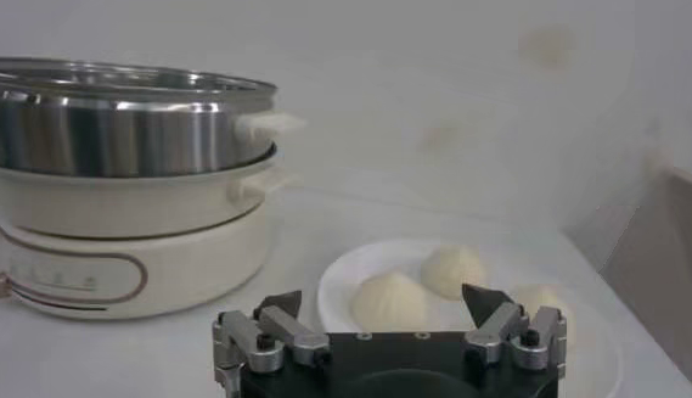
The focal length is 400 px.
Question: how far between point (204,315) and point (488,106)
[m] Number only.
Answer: 0.56

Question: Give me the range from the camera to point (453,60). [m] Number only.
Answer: 0.68

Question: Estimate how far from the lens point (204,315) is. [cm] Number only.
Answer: 42

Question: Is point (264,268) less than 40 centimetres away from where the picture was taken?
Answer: No.

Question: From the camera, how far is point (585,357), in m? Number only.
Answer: 0.38

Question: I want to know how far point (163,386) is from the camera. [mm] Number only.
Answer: 328

